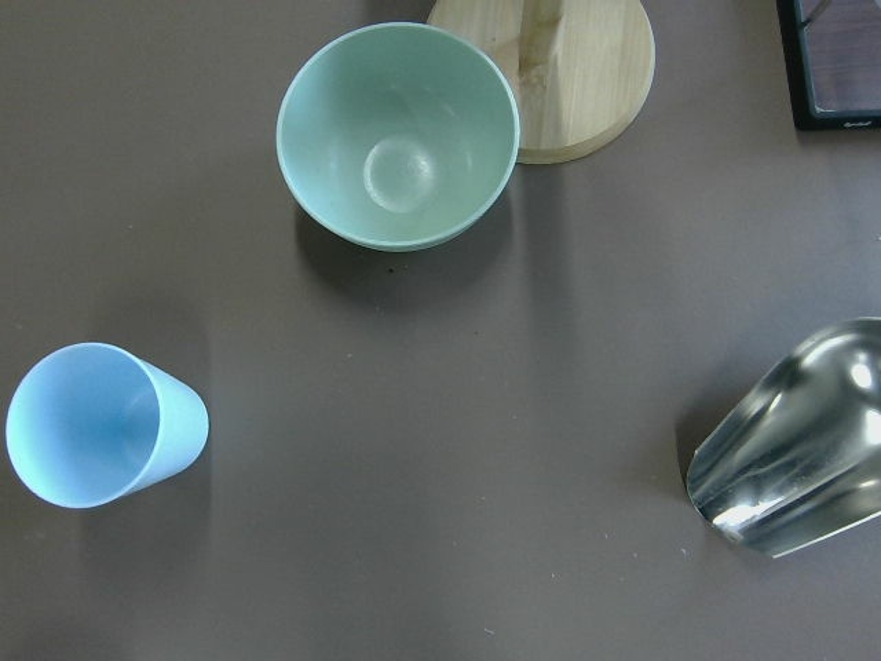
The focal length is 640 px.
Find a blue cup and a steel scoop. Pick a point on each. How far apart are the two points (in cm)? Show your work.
Blue cup: at (102, 426), depth ≈ 36.7 cm
Steel scoop: at (785, 475), depth ≈ 34.9 cm
Gap across the image ≈ 38.5 cm
Depth gap = 36.7 − 34.9 = 1.8 cm
Total distance = √(gap across the image² + depth gap²) = √(38.5² + 1.8²) = 38.5 cm
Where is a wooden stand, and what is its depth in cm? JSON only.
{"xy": [576, 58], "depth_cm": 40.8}
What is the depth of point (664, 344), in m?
0.38
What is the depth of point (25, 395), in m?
0.31
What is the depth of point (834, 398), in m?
0.35
